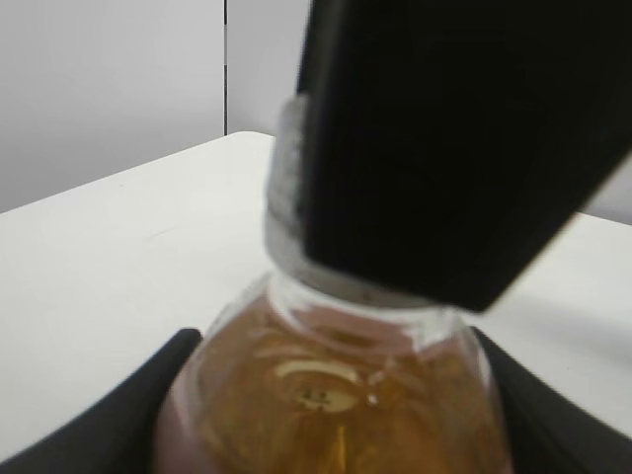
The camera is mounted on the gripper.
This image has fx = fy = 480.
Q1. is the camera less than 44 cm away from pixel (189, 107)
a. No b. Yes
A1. a. No

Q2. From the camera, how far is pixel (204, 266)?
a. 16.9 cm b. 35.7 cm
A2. b. 35.7 cm

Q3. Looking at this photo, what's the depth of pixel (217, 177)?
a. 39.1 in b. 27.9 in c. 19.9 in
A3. c. 19.9 in

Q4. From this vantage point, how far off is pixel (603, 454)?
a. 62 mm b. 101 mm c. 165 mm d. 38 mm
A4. a. 62 mm

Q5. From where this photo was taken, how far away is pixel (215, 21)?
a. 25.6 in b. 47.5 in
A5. a. 25.6 in

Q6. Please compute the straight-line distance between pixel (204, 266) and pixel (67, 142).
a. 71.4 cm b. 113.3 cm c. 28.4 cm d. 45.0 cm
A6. c. 28.4 cm

